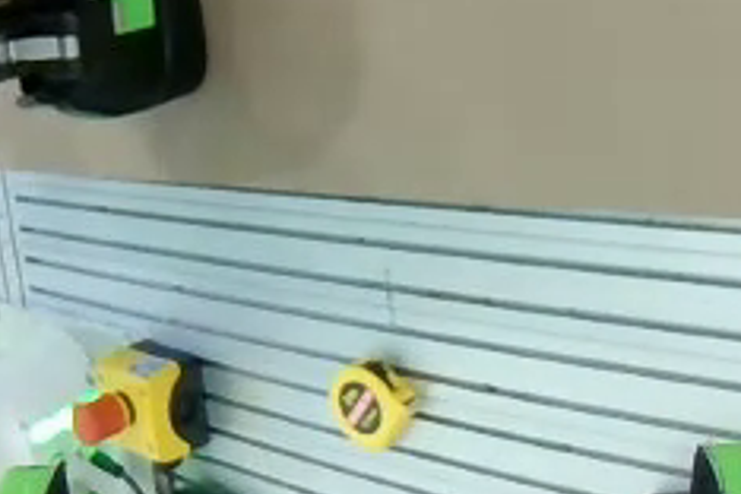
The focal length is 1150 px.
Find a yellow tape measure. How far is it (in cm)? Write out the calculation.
Pixel: (368, 397)
Endpoints: (339, 372), (400, 433)
Size in the image = √((400 - 339)² + (433 - 372)²) = 86 px
Physical size ≈ 6.0 cm
Distance from the camera = focal length × physical size / size in the image = 1150 × 6.0 / 86 = 80.2 cm
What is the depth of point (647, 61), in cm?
45.4
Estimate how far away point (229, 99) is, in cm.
62.4
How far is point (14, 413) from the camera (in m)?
0.947
